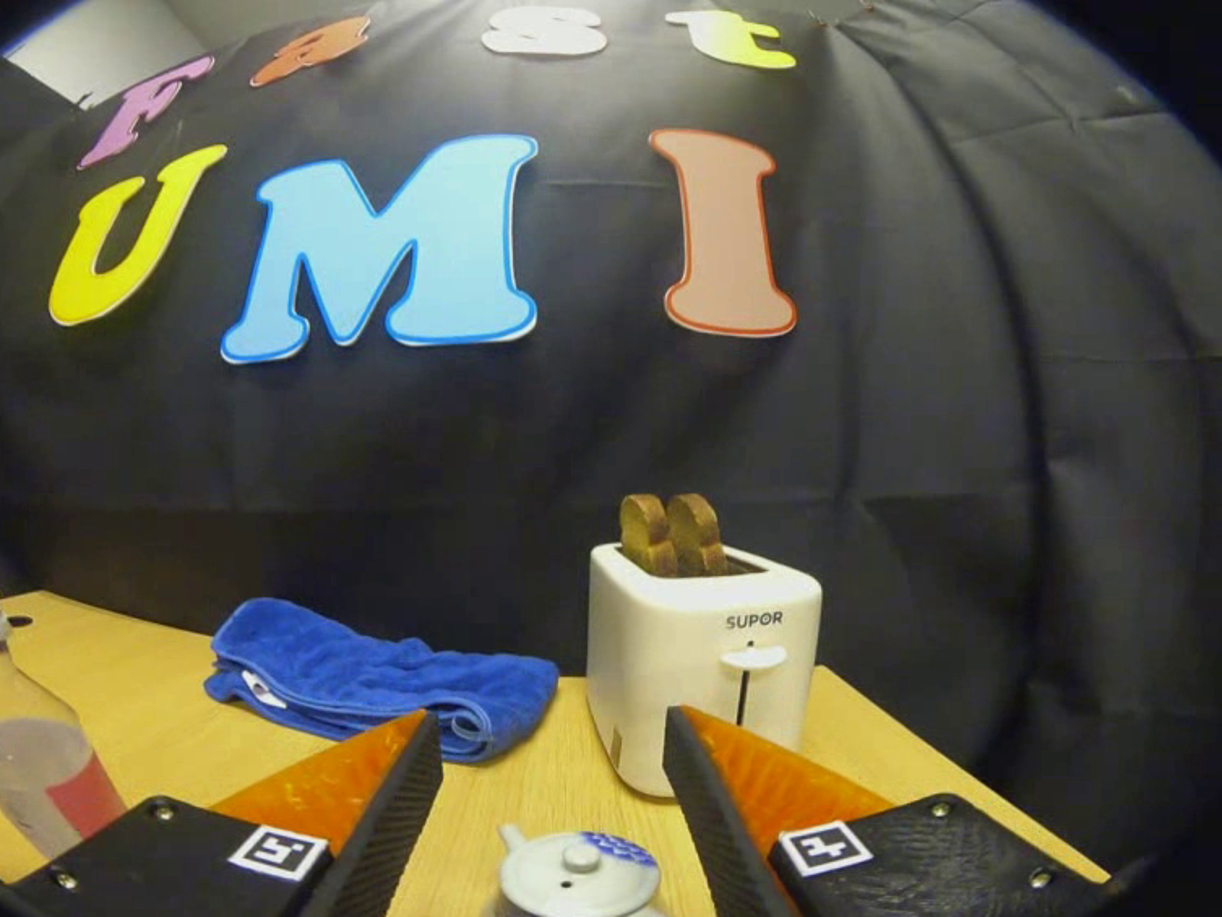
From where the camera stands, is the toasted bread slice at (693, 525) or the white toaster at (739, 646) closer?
Of the toasted bread slice at (693, 525) and the white toaster at (739, 646), the lower depth value goes to the white toaster.

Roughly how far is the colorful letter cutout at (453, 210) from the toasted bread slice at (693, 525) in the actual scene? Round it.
The Euclidean distance from the colorful letter cutout at (453, 210) to the toasted bread slice at (693, 525) measures 0.45 meters.

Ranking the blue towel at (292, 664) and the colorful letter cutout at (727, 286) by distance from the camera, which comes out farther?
Of the blue towel at (292, 664) and the colorful letter cutout at (727, 286), the one sitting further away is the colorful letter cutout.

